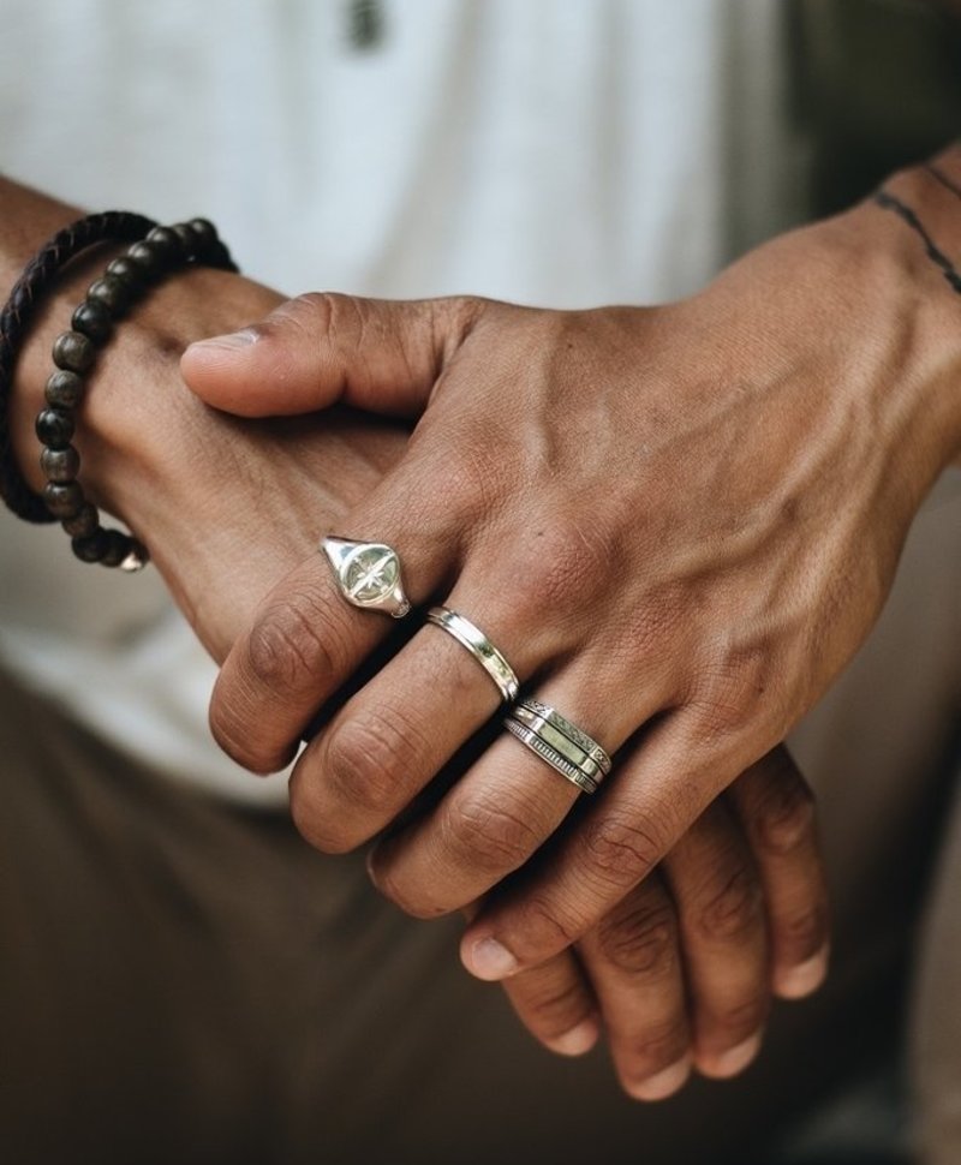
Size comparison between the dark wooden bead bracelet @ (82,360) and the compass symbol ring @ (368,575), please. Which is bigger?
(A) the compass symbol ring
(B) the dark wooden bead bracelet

B

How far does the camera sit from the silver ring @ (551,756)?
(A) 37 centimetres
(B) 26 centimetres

A

